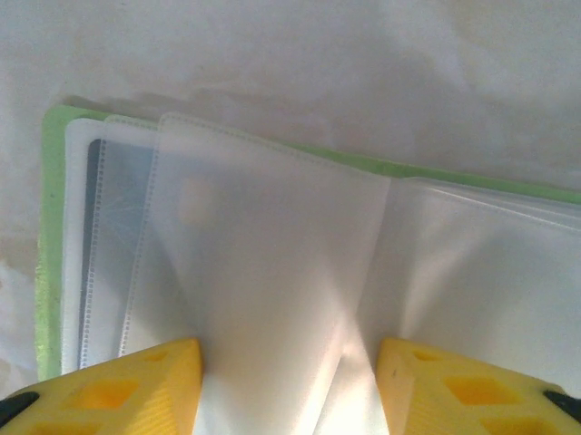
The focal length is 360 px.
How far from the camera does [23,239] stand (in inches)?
3.86

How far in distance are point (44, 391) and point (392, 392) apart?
0.237ft

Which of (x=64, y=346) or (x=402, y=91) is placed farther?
(x=64, y=346)

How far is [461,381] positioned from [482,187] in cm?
4.4

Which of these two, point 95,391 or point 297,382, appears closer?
point 95,391

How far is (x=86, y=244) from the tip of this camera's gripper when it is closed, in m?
0.063

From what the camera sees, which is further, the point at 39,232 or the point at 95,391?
the point at 39,232

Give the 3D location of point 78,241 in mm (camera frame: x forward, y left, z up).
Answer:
(96, 58, -5)

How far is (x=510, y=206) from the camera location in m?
0.084

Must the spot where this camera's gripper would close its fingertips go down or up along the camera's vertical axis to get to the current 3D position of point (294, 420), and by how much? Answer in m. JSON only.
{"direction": "down", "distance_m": 0.019}

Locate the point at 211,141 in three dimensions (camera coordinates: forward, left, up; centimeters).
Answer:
(8.7, 1.9, 1.9)

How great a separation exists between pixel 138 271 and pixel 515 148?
99mm

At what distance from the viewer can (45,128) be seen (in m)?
0.091

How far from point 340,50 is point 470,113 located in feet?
0.110

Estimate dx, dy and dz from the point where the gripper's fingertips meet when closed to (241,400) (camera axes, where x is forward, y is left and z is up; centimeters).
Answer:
(0.2, 1.4, -1.3)

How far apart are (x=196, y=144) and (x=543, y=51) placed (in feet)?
0.269

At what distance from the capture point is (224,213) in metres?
0.088

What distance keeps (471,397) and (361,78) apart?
2.87 inches

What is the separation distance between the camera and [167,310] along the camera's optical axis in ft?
0.309

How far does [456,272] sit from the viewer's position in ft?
0.281

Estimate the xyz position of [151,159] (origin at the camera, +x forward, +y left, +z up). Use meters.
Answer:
(0.089, 0.035, 0.016)

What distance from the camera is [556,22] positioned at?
78 mm

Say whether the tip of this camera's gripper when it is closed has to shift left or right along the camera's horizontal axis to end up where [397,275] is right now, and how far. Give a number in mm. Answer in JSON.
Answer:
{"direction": "right", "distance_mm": 25}

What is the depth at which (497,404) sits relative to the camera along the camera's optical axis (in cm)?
6.0

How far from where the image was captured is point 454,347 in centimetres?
8.8
